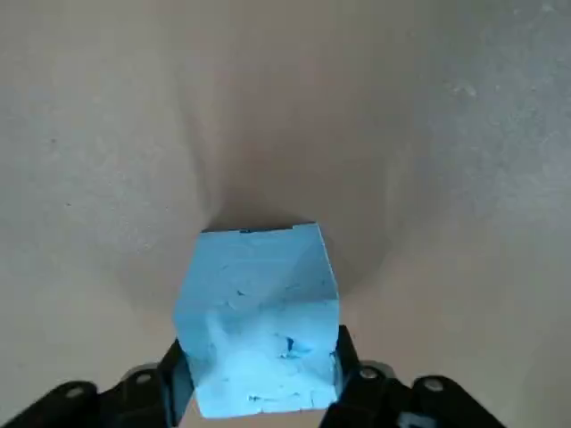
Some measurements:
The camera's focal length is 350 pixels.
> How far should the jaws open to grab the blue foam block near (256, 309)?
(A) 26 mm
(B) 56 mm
(B)
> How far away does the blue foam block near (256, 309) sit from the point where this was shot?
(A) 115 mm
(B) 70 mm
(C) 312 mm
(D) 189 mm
(A)
